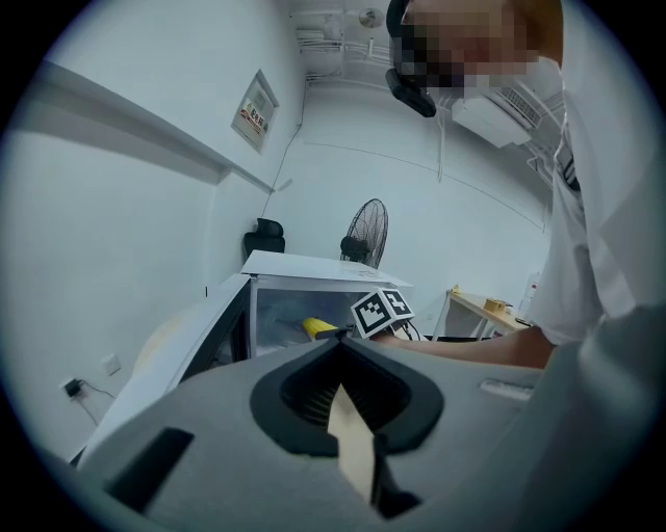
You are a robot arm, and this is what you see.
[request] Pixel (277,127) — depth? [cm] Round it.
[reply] Somewhere near 116cm.
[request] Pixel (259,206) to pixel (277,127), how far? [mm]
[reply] About 798mm, straight-line.
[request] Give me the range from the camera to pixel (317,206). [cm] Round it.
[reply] Roughly 163cm from the viewpoint.
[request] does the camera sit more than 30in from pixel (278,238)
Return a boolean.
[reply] True
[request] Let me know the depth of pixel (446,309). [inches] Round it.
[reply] About 69in.
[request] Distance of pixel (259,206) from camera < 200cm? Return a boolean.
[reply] True
